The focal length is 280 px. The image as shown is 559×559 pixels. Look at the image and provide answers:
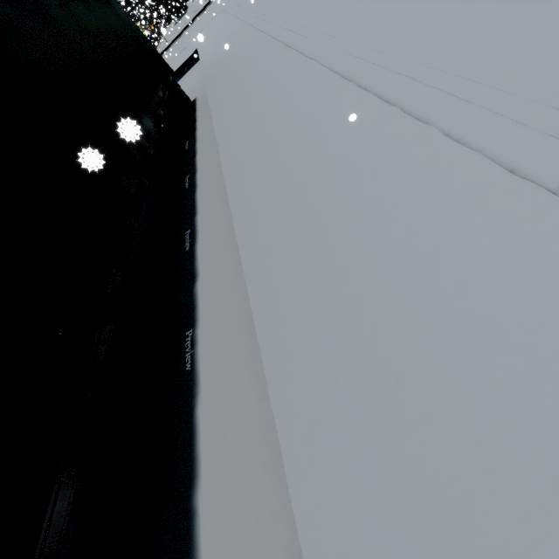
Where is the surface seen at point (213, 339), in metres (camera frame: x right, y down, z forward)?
(-0.89, 0.81, 3.77)

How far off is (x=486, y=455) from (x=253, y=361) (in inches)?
87.9

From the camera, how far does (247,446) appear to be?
8.98ft

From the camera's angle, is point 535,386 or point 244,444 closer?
point 535,386

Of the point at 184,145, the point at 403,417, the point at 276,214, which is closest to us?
the point at 403,417

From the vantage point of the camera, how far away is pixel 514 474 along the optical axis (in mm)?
1375

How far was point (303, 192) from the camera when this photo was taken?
348cm

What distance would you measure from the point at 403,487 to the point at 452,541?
278mm

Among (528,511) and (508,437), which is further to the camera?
(508,437)

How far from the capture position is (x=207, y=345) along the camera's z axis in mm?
3797

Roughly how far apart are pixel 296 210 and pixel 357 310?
1622 mm

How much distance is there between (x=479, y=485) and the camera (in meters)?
1.43

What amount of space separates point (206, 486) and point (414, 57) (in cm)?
606

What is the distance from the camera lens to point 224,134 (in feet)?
20.2

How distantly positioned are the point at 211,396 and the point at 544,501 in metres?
2.89

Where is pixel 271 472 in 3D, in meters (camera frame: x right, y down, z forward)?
(-0.07, 1.73, 2.49)

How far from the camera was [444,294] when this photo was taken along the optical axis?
6.43ft

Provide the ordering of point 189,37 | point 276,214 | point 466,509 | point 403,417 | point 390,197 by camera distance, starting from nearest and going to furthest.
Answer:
1. point 466,509
2. point 403,417
3. point 390,197
4. point 276,214
5. point 189,37

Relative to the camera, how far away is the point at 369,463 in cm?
173

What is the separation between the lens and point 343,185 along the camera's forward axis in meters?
3.13

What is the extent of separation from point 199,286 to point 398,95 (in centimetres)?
379

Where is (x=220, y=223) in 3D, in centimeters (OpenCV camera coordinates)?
(-111, -106, 527)

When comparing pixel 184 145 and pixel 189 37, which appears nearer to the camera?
pixel 184 145
